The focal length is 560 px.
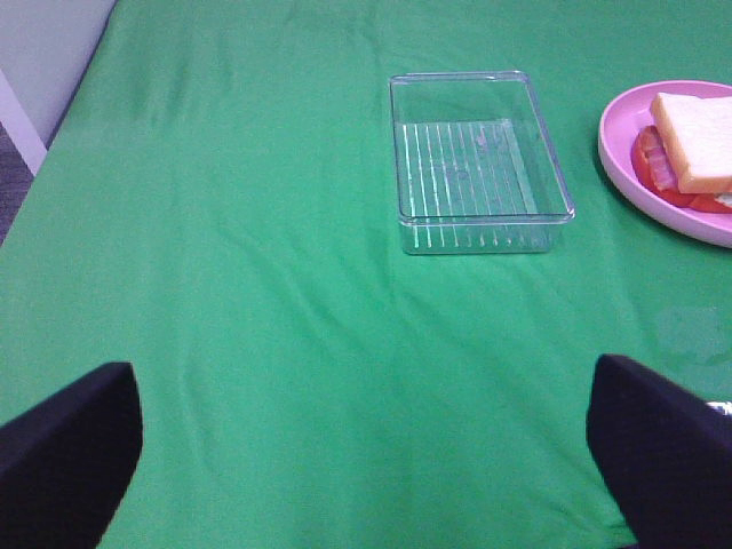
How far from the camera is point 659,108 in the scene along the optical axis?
0.52m

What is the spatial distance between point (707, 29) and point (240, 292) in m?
0.64

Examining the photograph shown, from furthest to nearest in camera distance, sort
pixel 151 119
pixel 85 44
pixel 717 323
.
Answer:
pixel 85 44 > pixel 151 119 > pixel 717 323

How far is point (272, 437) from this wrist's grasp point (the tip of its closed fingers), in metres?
0.27

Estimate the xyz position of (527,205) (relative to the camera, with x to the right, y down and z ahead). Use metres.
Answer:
(0.144, -0.039, 0.497)

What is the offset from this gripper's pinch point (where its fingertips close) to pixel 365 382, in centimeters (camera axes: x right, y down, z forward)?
(0.1, 6.0, 26.9)

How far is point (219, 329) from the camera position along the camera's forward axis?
1.371 feet

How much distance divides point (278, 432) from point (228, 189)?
0.24 m

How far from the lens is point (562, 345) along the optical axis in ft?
1.34

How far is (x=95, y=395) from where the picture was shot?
3.99 inches

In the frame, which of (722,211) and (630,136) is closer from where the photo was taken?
(722,211)

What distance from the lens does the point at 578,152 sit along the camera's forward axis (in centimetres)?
54.4

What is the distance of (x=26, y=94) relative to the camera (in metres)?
0.53

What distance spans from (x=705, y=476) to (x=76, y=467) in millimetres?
100

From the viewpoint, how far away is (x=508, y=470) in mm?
352

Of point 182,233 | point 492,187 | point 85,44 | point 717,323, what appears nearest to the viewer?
point 717,323

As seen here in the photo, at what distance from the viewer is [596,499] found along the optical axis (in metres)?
0.34

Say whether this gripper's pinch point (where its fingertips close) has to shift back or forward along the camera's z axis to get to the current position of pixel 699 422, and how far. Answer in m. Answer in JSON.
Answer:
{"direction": "back", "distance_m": 0.032}

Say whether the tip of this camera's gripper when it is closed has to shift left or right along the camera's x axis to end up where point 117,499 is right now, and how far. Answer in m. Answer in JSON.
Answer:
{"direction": "left", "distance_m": 0.048}

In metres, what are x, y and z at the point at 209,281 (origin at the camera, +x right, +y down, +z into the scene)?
(-0.122, 0.026, 0.446)

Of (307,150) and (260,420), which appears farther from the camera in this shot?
(307,150)

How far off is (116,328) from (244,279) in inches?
3.88

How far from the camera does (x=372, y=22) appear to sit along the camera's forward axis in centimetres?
69.9

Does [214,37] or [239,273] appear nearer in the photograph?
[239,273]

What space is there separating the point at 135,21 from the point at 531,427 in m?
0.65

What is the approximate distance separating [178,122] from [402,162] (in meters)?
0.23

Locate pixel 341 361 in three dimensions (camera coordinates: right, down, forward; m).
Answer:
(-0.016, 0.080, 0.400)
